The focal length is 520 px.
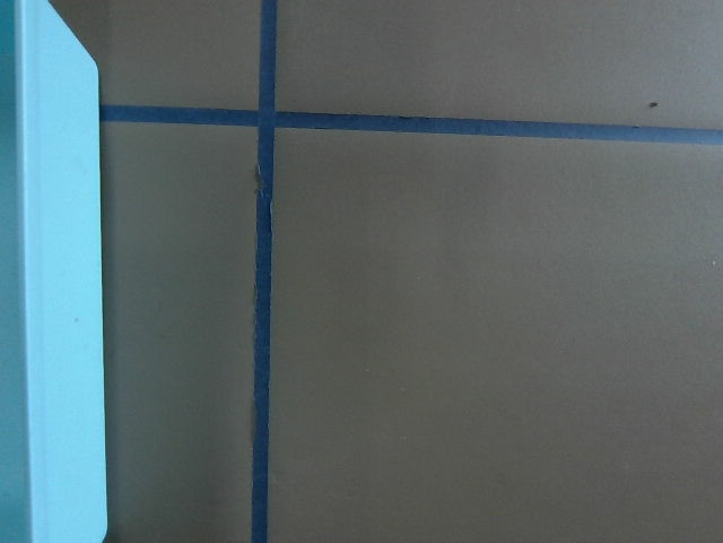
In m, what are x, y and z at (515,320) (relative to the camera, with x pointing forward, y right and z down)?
(0.345, 0.101, 0.034)

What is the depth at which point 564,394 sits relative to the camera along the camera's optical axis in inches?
13.73

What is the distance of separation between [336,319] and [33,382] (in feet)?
0.550

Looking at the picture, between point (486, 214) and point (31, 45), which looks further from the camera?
point (486, 214)

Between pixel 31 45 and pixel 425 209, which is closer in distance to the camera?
pixel 31 45

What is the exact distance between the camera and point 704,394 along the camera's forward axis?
0.356 m

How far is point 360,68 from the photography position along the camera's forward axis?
332mm

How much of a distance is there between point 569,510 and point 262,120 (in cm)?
32.7

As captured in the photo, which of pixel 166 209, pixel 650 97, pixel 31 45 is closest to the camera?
pixel 31 45

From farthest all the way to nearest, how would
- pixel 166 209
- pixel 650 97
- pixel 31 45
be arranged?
pixel 650 97 → pixel 166 209 → pixel 31 45

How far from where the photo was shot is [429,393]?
0.342 m

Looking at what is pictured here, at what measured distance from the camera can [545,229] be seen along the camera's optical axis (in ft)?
1.129

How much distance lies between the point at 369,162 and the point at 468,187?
0.216 feet

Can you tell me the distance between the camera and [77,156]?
0.277m

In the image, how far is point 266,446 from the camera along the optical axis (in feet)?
1.096

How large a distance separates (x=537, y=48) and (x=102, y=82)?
0.904 feet

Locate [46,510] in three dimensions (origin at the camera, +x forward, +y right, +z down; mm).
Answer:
(235, -143, 109)

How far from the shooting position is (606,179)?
346 mm

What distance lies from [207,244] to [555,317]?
9.09 inches

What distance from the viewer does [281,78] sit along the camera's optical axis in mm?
328

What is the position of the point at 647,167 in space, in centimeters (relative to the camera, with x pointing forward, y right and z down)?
(34.8, 19.0, -6.8)

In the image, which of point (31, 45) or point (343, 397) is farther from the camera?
point (343, 397)

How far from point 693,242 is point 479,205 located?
5.88 inches
